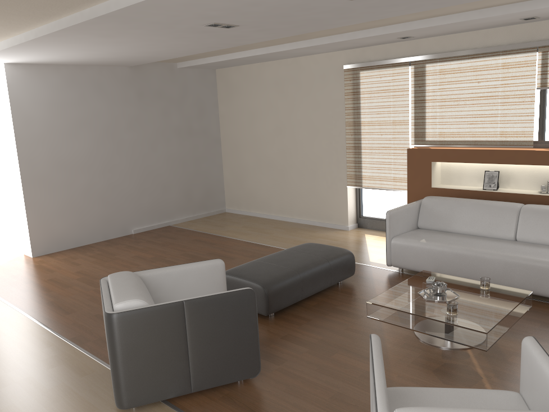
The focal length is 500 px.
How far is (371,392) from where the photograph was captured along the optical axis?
2.21 metres

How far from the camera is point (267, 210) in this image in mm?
8311

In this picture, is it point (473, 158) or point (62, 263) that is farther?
point (62, 263)

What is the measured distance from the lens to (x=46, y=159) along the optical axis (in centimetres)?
668

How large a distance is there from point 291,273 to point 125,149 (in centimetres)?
416

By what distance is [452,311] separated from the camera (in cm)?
344

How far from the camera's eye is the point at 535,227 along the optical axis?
477cm

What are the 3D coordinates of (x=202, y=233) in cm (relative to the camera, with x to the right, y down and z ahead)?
(-108, 41, 750)

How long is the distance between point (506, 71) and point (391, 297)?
309cm

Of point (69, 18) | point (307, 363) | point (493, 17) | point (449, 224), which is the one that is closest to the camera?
point (307, 363)

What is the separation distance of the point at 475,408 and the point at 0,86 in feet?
21.9

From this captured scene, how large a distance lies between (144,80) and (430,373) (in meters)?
6.09

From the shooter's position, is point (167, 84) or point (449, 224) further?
point (167, 84)

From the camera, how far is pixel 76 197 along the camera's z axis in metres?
7.02

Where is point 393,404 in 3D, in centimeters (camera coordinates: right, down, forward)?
(56, 92, 232)

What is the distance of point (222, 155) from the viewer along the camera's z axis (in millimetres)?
8852

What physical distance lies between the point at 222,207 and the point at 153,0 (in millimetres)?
5863

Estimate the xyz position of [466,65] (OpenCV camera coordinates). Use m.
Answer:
(2.17, -1.59, 5.63)

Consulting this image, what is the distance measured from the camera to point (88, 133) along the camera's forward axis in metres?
7.06

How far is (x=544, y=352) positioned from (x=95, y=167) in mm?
6377

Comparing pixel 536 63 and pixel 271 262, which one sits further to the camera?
pixel 536 63

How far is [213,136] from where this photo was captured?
8689 mm

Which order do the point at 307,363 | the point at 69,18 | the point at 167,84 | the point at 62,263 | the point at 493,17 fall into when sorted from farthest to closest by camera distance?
the point at 167,84 → the point at 62,263 → the point at 493,17 → the point at 69,18 → the point at 307,363
